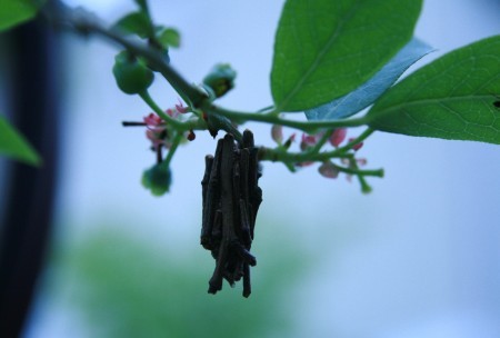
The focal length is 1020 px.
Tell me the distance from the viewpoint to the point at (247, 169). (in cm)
15
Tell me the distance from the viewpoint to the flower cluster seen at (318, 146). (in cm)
17
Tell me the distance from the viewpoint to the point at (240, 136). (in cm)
16
